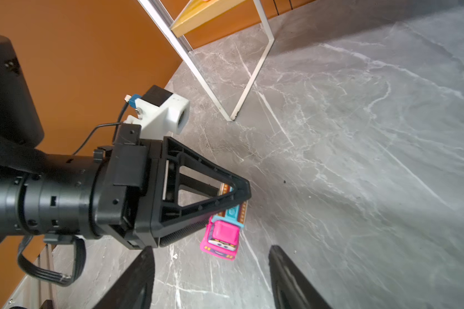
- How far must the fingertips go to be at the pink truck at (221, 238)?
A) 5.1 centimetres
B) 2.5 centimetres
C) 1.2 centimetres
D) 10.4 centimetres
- A
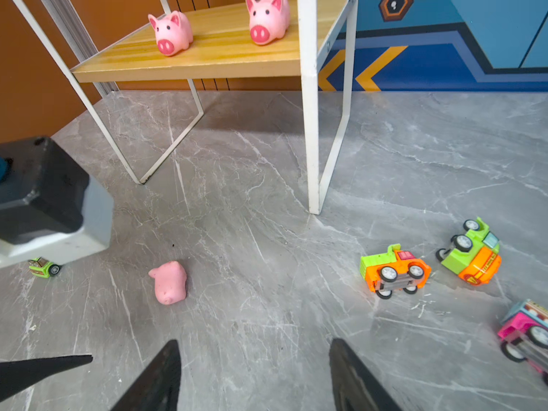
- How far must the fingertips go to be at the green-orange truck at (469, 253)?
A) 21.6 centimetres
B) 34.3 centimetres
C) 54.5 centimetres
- A
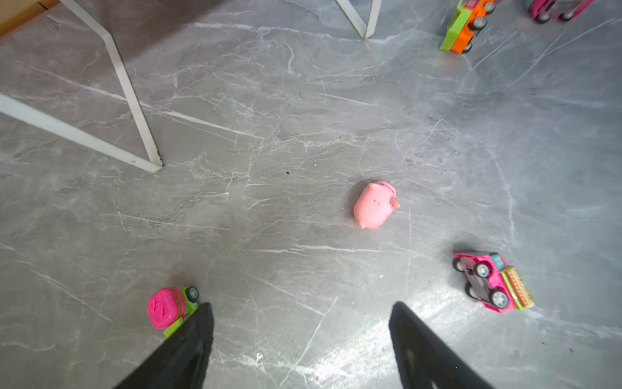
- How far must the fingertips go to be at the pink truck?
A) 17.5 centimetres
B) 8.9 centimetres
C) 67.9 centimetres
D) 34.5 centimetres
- A
